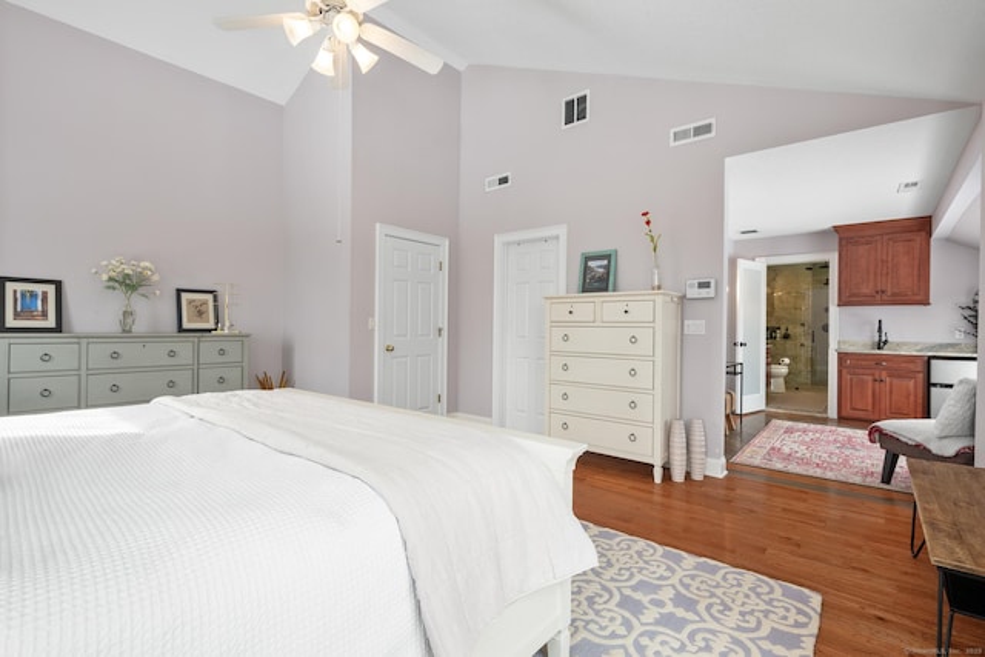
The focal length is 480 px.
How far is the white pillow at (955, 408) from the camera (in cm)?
300.8
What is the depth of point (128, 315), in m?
3.73
